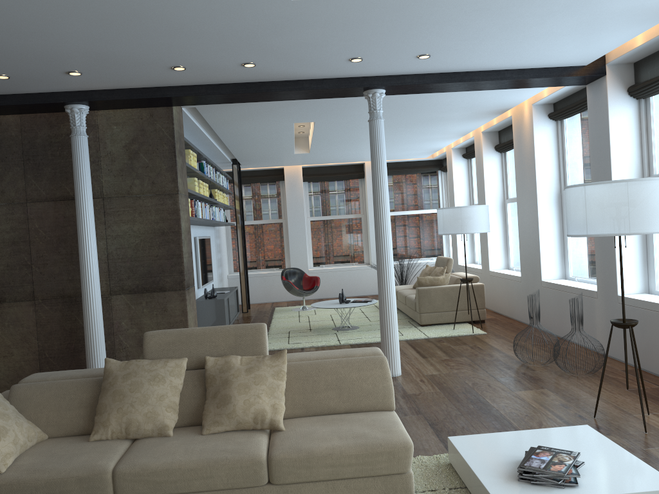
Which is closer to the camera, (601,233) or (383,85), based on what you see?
(601,233)

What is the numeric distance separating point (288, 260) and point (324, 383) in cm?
961

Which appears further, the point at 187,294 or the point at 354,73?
the point at 187,294

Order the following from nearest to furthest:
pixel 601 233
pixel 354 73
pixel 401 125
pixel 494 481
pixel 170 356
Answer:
1. pixel 494 481
2. pixel 170 356
3. pixel 601 233
4. pixel 354 73
5. pixel 401 125

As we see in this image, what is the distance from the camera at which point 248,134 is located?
8343 millimetres

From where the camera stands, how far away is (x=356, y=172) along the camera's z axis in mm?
13032

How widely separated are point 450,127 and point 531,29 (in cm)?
433

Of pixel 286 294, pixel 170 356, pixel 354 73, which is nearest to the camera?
pixel 170 356

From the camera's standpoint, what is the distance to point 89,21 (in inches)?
148

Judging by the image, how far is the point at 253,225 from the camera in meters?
13.0

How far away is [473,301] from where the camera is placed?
844cm

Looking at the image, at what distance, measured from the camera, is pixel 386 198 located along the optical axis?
576 cm

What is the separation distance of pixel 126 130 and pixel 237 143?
10.7ft

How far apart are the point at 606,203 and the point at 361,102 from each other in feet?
11.6

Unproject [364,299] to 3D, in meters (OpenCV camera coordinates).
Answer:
(0.54, 0.81, 8.80)

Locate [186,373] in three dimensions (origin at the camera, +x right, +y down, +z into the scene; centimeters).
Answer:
(-89, 79, 358)

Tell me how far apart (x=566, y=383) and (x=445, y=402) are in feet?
3.95

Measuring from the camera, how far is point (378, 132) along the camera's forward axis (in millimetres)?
5721

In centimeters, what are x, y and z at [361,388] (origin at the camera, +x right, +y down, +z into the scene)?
(20, 88, 354)

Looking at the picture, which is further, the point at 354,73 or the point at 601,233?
the point at 354,73

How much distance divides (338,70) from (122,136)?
2.34 m

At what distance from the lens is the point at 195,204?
727 centimetres

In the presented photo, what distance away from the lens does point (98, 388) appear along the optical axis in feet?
11.5
